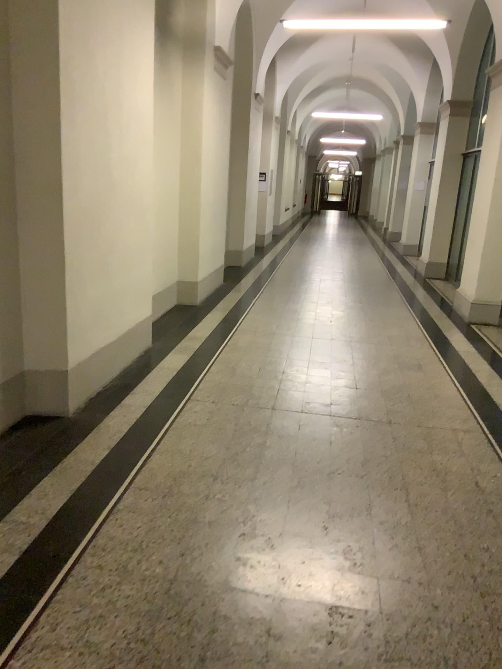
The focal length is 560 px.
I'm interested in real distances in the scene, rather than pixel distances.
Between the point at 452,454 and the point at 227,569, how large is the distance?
1747mm

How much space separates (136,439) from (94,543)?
3.33 feet

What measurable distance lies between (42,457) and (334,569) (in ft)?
5.51

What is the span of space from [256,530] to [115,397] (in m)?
1.78

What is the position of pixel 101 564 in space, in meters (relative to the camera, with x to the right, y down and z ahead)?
(-0.59, 0.95, 2.23)

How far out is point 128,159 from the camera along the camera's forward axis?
428cm

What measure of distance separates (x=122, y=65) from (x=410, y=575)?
369 cm

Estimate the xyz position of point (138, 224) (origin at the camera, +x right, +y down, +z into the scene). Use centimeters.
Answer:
(-94, -86, 470)

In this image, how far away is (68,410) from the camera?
361cm

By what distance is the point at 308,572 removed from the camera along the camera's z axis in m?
2.26

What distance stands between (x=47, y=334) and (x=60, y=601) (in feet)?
5.80

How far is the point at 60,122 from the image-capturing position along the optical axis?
10.5 ft

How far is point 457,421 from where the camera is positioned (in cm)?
388

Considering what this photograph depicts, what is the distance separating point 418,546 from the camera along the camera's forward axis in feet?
8.14

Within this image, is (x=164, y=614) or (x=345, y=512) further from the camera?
(x=345, y=512)

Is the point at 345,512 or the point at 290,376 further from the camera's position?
the point at 290,376

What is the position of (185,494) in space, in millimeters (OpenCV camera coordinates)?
(-321, 832, 2775)

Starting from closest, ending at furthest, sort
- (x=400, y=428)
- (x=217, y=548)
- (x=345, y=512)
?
(x=217, y=548) → (x=345, y=512) → (x=400, y=428)

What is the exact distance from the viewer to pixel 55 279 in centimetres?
334

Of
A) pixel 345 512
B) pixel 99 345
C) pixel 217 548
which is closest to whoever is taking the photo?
pixel 217 548

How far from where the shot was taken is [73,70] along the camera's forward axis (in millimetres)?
3287

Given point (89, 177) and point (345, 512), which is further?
point (89, 177)

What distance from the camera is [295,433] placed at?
3533mm
